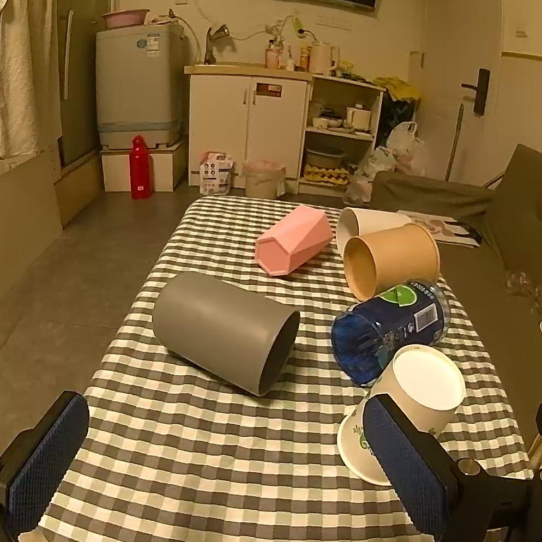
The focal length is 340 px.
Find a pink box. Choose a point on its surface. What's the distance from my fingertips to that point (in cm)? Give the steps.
Where the fingertips would meet: at (223, 387), depth ≈ 13.1 cm
Pink box: at (302, 233), depth ≈ 37.4 cm
Forward = object depth − fingertip depth = 37.4 − 13.1 = 24.3 cm
Right of the fingertips ≈ 9.0 cm
Down from the fingertips ≈ -11.2 cm
Distance = √(forward² + right² + down²) = √(24.3² + 9.0² + (-11.2)²) = 28.2 cm
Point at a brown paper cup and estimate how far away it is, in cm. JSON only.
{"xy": [384, 260], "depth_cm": 31.1}
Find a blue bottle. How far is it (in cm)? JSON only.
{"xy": [411, 312], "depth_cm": 24.3}
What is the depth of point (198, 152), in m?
1.949
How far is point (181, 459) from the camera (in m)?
0.206
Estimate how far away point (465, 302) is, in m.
0.708
